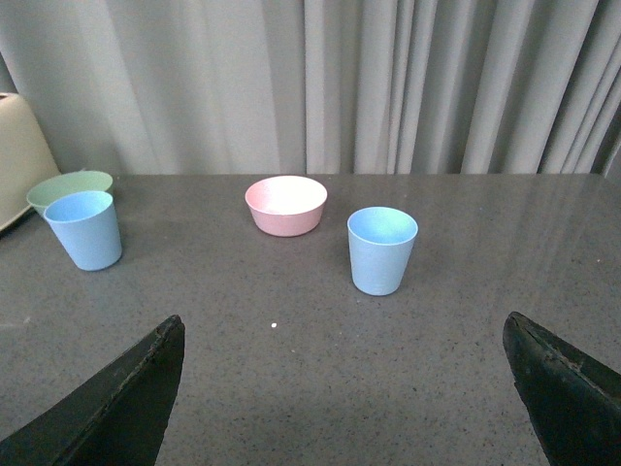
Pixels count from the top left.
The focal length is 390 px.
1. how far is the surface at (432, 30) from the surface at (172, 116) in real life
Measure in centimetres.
47.1 cm
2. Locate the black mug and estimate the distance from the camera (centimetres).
Not found
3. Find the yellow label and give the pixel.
Not in frame
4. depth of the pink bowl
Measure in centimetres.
64.0 cm
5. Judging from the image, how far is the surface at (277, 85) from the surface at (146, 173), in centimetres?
32.7 cm
